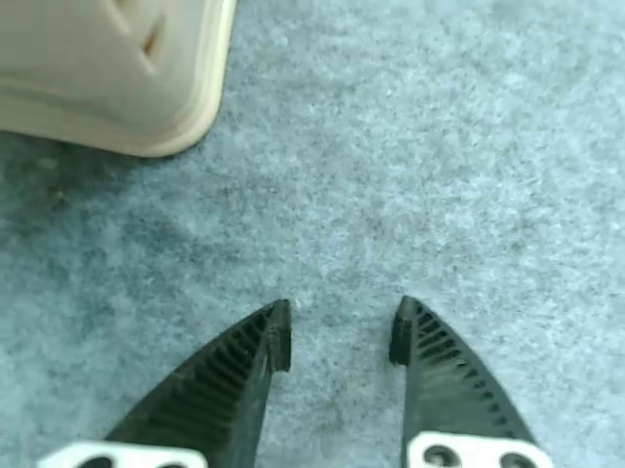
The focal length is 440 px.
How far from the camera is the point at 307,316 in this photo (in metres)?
0.14

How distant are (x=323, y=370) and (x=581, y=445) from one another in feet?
0.29

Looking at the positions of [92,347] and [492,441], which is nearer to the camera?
[492,441]

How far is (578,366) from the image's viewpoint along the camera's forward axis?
0.14 metres

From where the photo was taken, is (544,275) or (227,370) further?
(544,275)

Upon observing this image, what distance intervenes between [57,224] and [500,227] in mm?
142

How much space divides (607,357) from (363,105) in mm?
116

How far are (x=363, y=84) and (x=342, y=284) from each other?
0.07 m

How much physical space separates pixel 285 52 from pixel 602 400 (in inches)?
6.11

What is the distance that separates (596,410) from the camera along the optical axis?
0.474 ft

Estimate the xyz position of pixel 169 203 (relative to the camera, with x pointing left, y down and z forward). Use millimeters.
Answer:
(51, -10, 144)

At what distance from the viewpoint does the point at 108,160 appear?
0.14 metres

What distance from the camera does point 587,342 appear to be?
0.15 metres

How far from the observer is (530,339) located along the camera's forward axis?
0.14m

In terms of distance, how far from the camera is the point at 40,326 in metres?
0.13

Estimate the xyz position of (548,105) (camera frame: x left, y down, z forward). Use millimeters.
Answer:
(-74, -43, 148)

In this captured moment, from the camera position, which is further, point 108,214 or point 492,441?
point 108,214

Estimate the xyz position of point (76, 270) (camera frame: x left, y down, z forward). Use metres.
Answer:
(0.075, 0.011, 0.133)

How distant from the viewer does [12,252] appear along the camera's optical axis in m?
0.13

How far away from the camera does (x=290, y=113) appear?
0.480ft

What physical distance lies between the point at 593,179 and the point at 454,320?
6.6 cm
